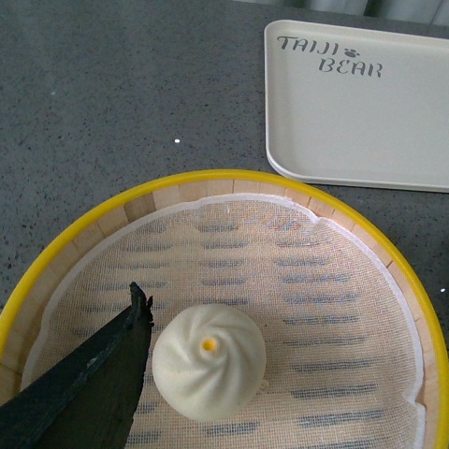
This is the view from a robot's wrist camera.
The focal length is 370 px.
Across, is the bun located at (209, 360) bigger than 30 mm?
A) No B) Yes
B
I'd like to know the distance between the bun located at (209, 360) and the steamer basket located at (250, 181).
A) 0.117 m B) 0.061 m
A
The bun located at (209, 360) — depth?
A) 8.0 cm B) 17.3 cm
B
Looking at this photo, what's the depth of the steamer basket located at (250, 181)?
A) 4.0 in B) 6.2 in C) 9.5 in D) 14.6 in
C
